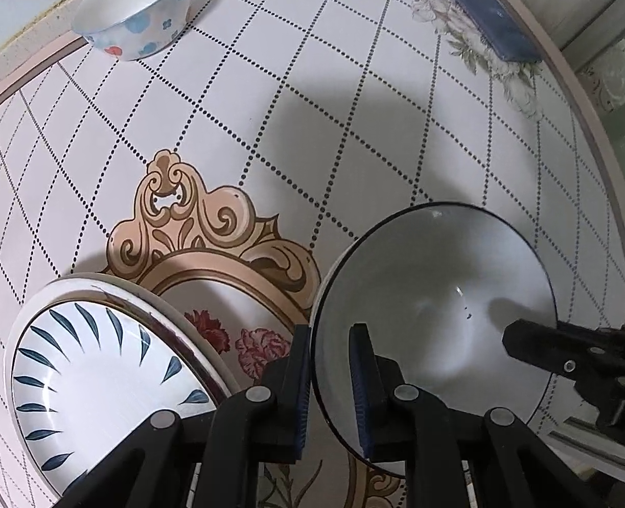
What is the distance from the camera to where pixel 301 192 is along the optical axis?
0.644 feet

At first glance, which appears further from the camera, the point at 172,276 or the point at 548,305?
the point at 172,276

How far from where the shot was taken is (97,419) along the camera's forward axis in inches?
6.09

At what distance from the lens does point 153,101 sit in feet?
0.658

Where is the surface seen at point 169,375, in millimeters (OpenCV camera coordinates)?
(-80, 67, 152)

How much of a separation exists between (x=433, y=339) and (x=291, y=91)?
189 millimetres

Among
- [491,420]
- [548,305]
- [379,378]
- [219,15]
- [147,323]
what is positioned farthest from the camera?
[219,15]

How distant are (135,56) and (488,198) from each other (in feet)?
1.015

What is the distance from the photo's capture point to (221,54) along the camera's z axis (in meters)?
0.208

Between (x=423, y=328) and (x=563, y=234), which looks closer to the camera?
(x=423, y=328)

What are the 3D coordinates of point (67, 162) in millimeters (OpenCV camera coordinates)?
(-204, -74, 192)

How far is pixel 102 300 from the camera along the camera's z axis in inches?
5.54

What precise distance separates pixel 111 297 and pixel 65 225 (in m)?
0.104

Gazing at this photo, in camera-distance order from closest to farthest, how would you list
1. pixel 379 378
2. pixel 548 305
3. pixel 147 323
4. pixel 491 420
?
pixel 491 420, pixel 379 378, pixel 548 305, pixel 147 323

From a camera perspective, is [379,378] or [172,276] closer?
[379,378]

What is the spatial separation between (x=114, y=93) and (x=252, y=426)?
0.887 feet

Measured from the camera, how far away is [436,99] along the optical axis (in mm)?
211

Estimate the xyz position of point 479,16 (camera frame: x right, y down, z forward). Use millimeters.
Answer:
(175, -255, 226)

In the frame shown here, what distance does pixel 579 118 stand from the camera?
222 mm

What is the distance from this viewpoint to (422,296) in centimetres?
15.2

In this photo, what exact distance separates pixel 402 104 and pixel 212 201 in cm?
15.3

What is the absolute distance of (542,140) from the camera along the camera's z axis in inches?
8.42

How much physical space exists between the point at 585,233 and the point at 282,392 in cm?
29.1
